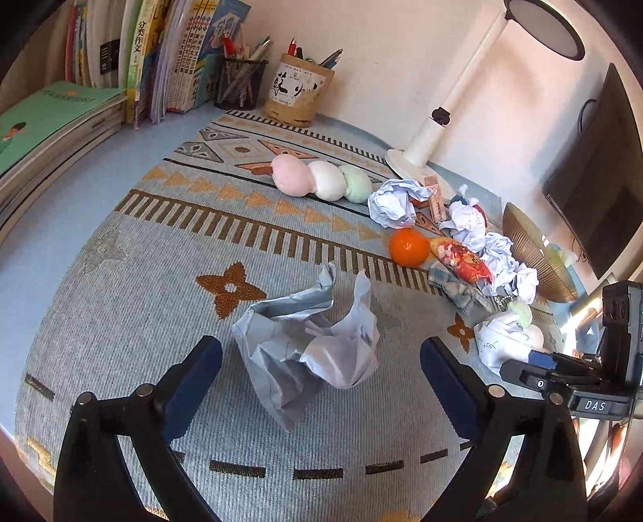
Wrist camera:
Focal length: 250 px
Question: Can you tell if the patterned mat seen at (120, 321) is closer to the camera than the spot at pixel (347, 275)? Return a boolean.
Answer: True

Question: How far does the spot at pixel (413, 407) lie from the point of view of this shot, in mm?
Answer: 134 millimetres

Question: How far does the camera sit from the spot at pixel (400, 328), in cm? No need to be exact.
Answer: 17 centimetres

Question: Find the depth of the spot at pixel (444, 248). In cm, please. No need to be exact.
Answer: 25 centimetres

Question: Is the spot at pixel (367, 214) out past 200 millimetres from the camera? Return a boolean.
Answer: True

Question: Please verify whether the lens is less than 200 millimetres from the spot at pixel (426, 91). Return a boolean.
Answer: False

